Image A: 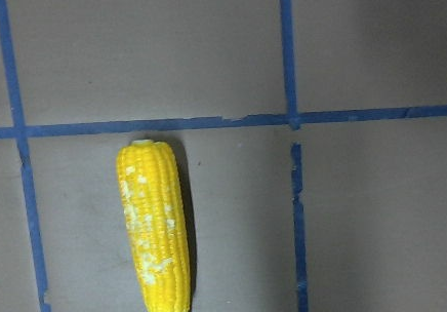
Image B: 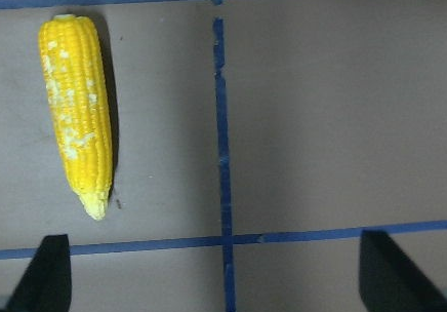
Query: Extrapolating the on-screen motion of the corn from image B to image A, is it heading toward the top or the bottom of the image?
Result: the bottom
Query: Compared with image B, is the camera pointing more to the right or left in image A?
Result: left
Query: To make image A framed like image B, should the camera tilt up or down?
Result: down
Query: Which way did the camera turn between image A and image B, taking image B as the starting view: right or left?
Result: left
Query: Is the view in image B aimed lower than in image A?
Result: yes
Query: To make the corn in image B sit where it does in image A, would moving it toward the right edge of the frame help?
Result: yes
